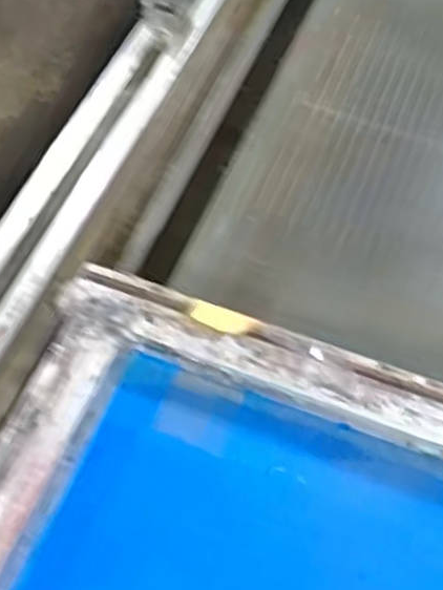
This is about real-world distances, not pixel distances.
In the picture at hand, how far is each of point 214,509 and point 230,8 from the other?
1.522ft

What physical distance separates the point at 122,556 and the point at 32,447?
0.085 metres

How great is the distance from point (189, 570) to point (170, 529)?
0.026 meters

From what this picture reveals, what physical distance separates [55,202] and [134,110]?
3.77 inches

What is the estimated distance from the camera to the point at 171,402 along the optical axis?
522 mm

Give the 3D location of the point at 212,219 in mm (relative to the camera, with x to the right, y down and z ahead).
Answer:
(-6, -57, 591)

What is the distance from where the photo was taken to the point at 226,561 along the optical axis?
47.8 centimetres

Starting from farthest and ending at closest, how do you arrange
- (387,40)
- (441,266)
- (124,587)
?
1. (387,40)
2. (441,266)
3. (124,587)

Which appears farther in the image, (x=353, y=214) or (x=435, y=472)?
(x=353, y=214)

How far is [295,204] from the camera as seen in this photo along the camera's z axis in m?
0.605

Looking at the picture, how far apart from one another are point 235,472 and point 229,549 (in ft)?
0.147

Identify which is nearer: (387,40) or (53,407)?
(53,407)

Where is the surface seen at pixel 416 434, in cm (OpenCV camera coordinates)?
(12.0, 8.5, 48.2)

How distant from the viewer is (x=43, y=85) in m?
1.708

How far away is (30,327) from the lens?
542 mm

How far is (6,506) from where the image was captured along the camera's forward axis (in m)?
0.470

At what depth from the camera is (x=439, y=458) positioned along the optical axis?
49.1cm

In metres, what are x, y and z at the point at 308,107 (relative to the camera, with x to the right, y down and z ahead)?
(0.074, -0.159, 0.655)

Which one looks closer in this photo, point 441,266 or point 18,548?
point 18,548

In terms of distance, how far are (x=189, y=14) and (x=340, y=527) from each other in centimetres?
42.5

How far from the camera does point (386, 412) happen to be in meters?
0.489

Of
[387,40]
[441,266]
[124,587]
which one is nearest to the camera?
[124,587]

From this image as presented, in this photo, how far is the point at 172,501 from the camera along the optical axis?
19.49 inches
